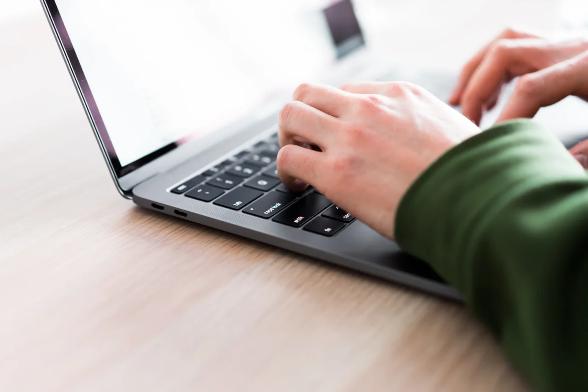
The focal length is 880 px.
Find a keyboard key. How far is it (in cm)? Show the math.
Position in the image: (302, 210)
Endpoints: (276, 221), (327, 199)
Size in the image = √((327 - 276)² + (221 - 199)²) = 56 px
Physical size ≈ 2.8 cm
Distance = focal length · physical size / size in the image = 880 · 2.8 / 56 = 44.0 cm
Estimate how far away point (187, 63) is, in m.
0.542
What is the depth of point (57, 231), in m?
0.472
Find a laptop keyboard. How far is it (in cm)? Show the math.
Position in the image: (264, 192)
Endpoints: (179, 184), (352, 221)
Size in the image = √((352 - 179)² + (221 - 184)²) = 177 px
Physical size ≈ 9.3 cm
Distance = focal length · physical size / size in the image = 880 · 9.3 / 177 = 46.2 cm
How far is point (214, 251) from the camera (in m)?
0.436
